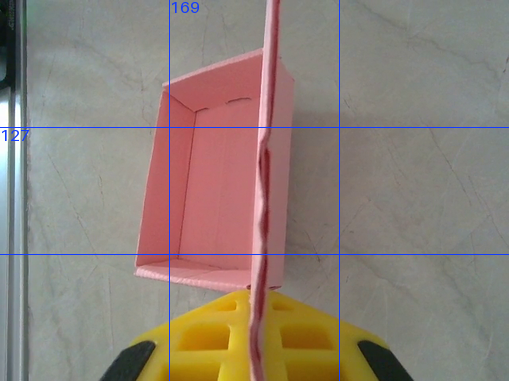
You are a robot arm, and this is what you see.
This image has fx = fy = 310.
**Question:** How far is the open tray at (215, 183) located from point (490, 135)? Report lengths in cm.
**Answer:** 19.8

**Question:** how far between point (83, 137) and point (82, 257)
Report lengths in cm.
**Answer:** 12.5

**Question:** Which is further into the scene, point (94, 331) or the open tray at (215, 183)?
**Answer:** point (94, 331)

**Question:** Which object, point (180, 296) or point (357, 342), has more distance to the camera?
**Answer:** point (180, 296)

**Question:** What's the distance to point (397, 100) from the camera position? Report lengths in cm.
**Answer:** 24.0

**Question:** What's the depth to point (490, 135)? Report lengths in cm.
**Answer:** 21.7

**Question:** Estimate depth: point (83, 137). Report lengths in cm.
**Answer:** 32.3

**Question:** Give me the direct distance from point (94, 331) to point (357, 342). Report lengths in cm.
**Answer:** 27.8

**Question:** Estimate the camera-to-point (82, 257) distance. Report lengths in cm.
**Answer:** 29.2

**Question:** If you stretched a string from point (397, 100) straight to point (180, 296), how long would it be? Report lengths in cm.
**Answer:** 23.2

